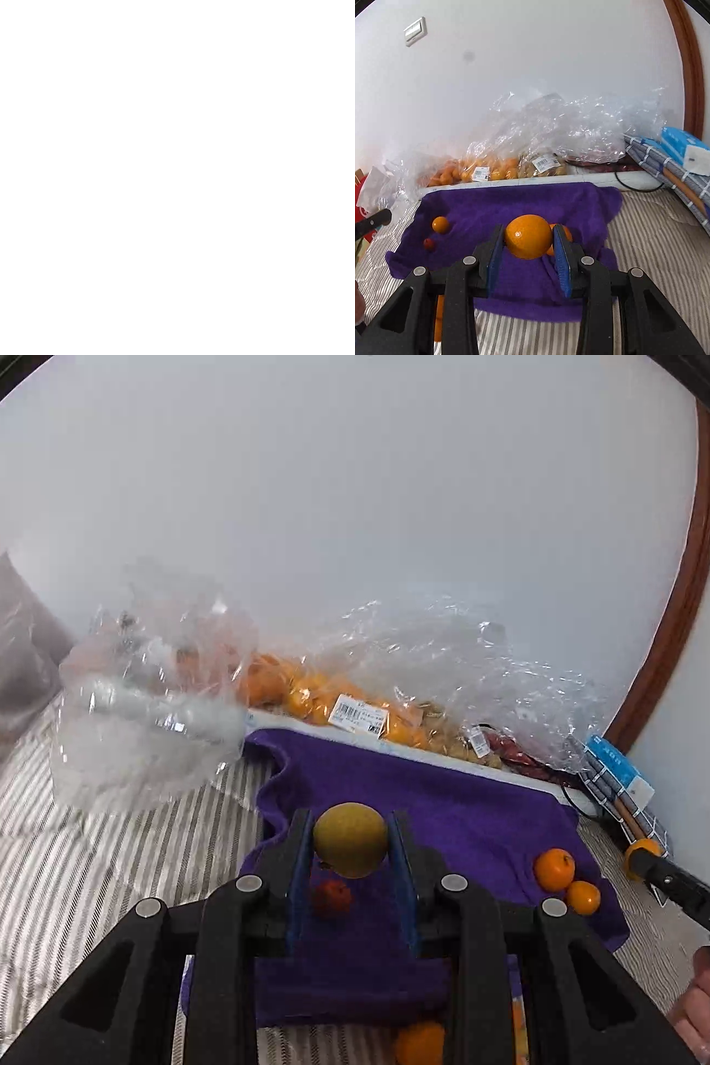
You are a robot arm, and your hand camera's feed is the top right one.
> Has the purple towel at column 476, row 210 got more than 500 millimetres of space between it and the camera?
No
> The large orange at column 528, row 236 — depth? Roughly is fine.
Looks like 101 millimetres.
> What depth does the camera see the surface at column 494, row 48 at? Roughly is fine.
Maybe 330 millimetres.
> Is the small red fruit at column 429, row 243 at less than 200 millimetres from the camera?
No
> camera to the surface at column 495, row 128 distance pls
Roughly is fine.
Maybe 429 millimetres.
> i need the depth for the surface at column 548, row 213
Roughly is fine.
It's 269 millimetres away.
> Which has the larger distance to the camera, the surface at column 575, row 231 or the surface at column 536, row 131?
The farther one is the surface at column 536, row 131.
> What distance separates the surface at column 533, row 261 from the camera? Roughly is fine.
It's roughly 203 millimetres from the lens.
